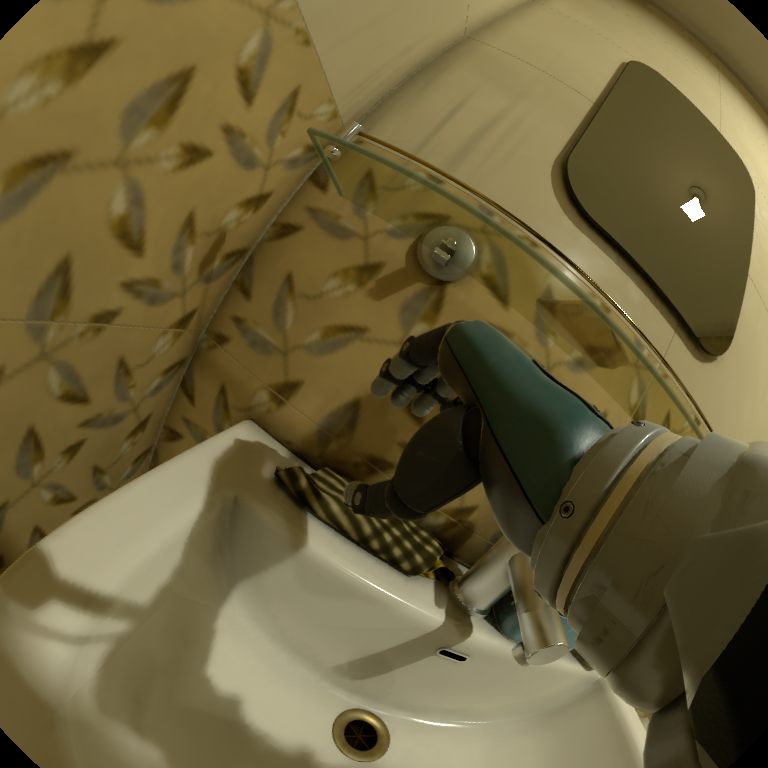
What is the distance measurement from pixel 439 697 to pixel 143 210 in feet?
1.76

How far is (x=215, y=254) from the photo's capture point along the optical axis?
266mm

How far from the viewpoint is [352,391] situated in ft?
1.04

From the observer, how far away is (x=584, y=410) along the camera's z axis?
0.242 ft

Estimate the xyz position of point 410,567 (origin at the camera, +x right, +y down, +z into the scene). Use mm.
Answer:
(24, 163, 243)

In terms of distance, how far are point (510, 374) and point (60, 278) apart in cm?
27.1

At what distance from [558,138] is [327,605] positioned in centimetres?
57.1

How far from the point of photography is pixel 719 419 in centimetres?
26.8

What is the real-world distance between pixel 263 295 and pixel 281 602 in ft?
1.02

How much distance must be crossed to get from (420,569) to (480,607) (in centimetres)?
7.8

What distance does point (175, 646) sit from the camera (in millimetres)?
128

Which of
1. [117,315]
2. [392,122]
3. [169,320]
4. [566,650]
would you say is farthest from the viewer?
[392,122]

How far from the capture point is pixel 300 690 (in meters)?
0.20

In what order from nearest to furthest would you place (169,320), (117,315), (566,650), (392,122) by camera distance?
(566,650), (117,315), (169,320), (392,122)

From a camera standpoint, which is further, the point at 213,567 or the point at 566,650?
the point at 213,567

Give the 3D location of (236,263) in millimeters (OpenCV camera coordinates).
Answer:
(-167, -137, 307)

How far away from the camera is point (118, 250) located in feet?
0.52

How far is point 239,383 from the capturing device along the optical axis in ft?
1.08

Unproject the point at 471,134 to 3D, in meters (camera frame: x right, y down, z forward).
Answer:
(0.104, -0.297, 0.276)

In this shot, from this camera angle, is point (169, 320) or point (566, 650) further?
point (169, 320)

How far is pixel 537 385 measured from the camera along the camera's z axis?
8.6cm

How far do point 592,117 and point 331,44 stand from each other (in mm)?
351

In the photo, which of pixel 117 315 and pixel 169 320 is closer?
pixel 117 315
